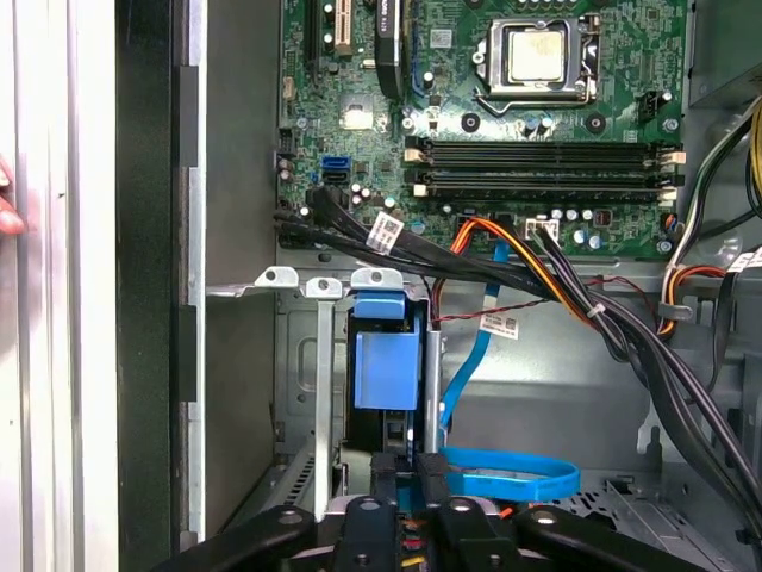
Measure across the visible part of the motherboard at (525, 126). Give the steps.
True size ≈ 24.6 cm
Endpoints: (279, 122), (680, 129)
Apparent size = √((680 − 279)² + (129 − 122)²) = 401 px
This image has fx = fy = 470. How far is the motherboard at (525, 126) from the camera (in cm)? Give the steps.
Distance = focal length × true size ÷ apparent size = 470 × 24.6 ÷ 401 = 28.8 cm
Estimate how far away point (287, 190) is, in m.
0.300
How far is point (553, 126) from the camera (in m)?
0.287
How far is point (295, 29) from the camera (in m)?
0.296
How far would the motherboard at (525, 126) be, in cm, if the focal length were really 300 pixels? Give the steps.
Distance = focal length × true size ÷ apparent size = 300 × 24.6 ÷ 401 = 18.4 cm
